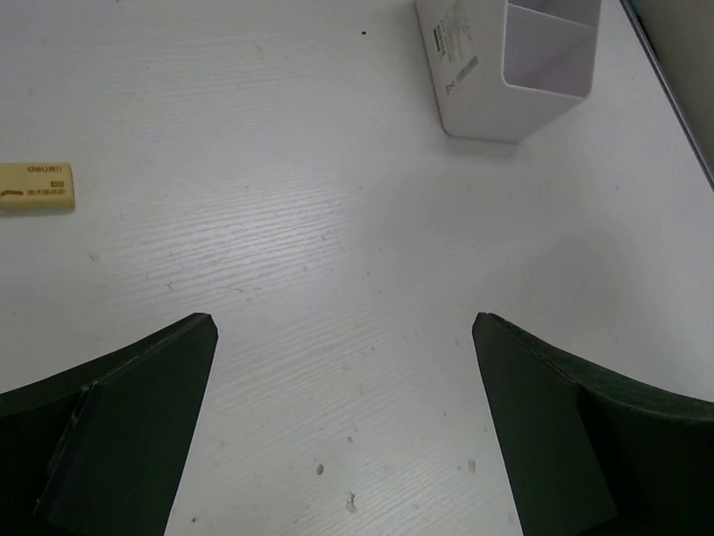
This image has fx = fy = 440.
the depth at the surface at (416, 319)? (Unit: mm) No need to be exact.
307 millimetres
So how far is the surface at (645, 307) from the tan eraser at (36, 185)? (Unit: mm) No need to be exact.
487 millimetres
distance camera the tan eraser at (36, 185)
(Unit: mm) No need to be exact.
220 millimetres
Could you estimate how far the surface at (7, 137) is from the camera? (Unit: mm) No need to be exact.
231 millimetres
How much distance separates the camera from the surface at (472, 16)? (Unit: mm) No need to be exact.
321 millimetres
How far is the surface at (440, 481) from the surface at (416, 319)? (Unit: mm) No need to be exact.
107 millimetres
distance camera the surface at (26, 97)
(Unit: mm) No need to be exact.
239 millimetres
